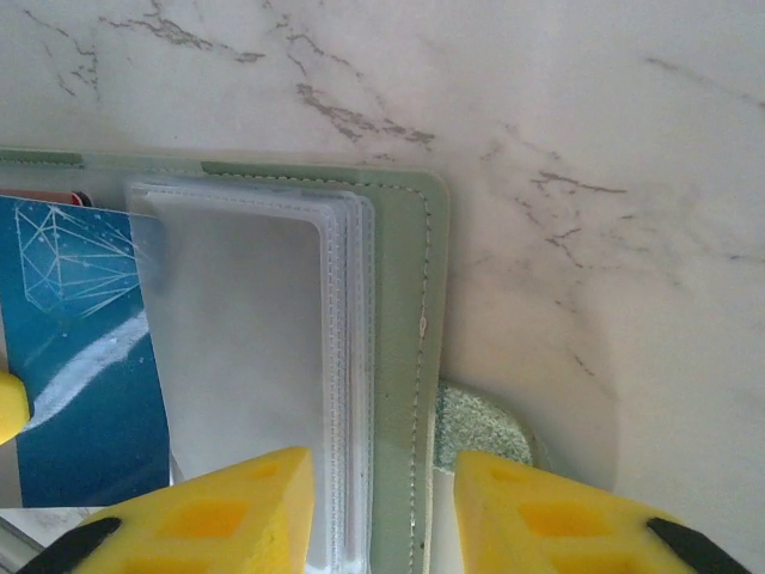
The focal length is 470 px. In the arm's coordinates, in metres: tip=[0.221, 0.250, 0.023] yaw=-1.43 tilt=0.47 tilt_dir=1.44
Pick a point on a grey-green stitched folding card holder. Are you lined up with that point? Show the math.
Grey-green stitched folding card holder: pixel (404, 347)
Spot straight below the gripper: (399, 453)
Offset right in the image ≈ -0.001 m
Offset up in the image ≈ 0.024 m
Image right, in the arm's axes = (cos(yaw), sin(yaw)) = (cos(-1.43), sin(-1.43)) = (0.140, -0.990)
Image up, in the arm's axes = (-sin(yaw), cos(yaw)) = (0.990, 0.140)
Move = offset right * image right + offset up * image up = -0.001 * (0.140, -0.990) + 0.024 * (0.990, 0.140) = (0.024, 0.004) m
Target = tip + move = (0.221, 0.250) + (0.024, 0.004) = (0.245, 0.254) m
Length of the move = sqrt(0.024^2 + 0.004^2) = 0.024 m
Lined up (within 0.02 m)? 0.024 >= 0.02, so no
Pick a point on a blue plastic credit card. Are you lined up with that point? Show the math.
Blue plastic credit card: pixel (72, 360)
Spot straight below the gripper: (399, 453)
Offset right in the image ≈ -0.080 m
Offset up in the image ≈ 0.012 m
Image right, in the arm's axes = (cos(yaw), sin(yaw)) = (cos(-1.43), sin(-1.43)) = (0.140, -0.990)
Image up, in the arm's axes = (-sin(yaw), cos(yaw)) = (0.990, 0.140)
Move = offset right * image right + offset up * image up = -0.080 * (0.140, -0.990) + 0.012 * (0.990, 0.140) = (0.001, 0.081) m
Target = tip + move = (0.221, 0.250) + (0.001, 0.081) = (0.222, 0.331) m
Length of the move = sqrt(0.001^2 + 0.081^2) = 0.081 m
Lined up (within 0.02 m)? 0.081 >= 0.02, so no
